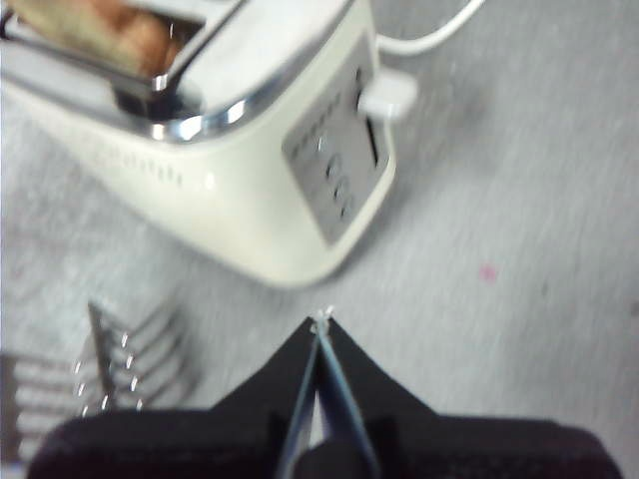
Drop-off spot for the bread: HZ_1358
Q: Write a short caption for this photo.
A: Cream toaster on a grey surface
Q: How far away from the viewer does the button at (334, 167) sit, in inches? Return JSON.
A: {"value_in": 10.4}
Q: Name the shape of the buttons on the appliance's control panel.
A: Round
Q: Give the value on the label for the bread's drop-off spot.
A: HZ_1358
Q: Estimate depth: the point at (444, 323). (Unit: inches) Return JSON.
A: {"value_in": 12.3}
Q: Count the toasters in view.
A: One
